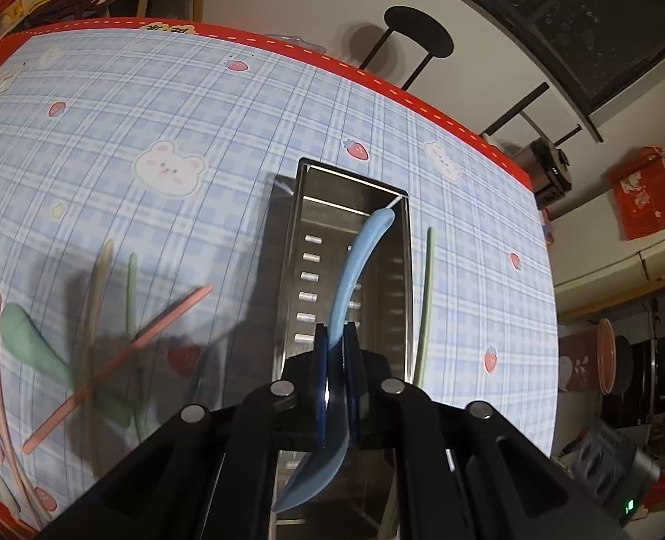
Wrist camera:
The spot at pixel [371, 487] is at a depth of 17.3 cm.
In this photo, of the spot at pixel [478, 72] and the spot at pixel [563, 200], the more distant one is the spot at pixel [563, 200].
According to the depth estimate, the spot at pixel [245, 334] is 18.6 cm from the camera.
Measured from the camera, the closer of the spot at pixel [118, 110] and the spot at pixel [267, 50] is the spot at pixel [118, 110].
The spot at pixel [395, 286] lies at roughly 21.1 cm from the camera.
